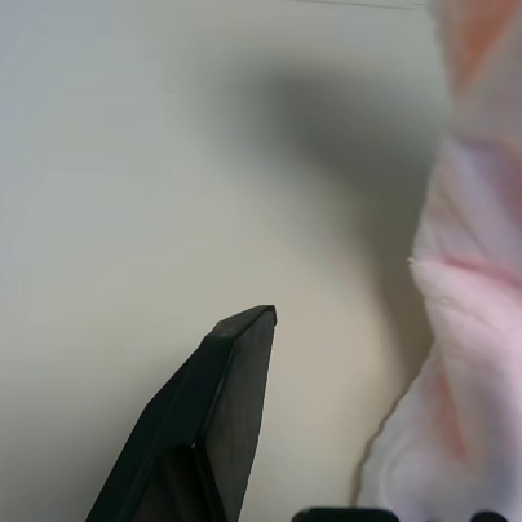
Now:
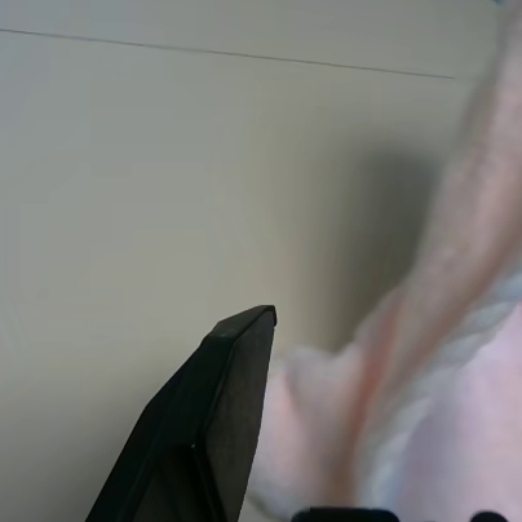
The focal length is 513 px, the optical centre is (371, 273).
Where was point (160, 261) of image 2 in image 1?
[5, 238]
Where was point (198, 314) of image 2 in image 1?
[57, 299]
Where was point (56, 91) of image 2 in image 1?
out of view
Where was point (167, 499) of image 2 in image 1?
on the gripper
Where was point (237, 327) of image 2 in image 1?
on the gripper
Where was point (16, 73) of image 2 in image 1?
out of view
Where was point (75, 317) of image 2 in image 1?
out of view
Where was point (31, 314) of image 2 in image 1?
out of view
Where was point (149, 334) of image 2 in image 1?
out of view
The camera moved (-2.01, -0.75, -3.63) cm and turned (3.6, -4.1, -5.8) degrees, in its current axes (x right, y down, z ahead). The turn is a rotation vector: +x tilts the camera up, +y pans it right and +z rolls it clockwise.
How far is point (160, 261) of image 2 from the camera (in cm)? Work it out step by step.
In image 1: (5, 238)
Lens distortion: small
Corrected for the turn = (5, 238) rotated by (-3.6, 4.1, 5.8) degrees = (63, 238)
Parallax in x = 63 - 160 = -97 px
Pixels from centre = 63 - 371 = -308 px
Depth = (focal length * move right - pixels from centre * move ahead) / parallax = (513 * (-2.01) - (-308) * (-3.63)) / (-97) = (-1031.13 - 1118.04) / (-97) = -2149.17 / (-97) = 22.2 cm
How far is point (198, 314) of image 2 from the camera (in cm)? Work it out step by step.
In image 1: (57, 299)
Lens distortion: small
Corrected for the turn = (57, 299) rotated by (-3.6, 4.1, 5.8) degrees = (102, 301)
Parallax in x = 102 - 198 = -96 px
Pixels from centre = 102 - 371 = -269 px
Depth = (focal length * move right - pixels from centre * move ahead) / parallax = (513 * (-2.01) - (-269) * (-3.63)) / (-96) = (-1031.13 - 976.47) / (-96) = -2007.6 / (-96) = 20.9 cm
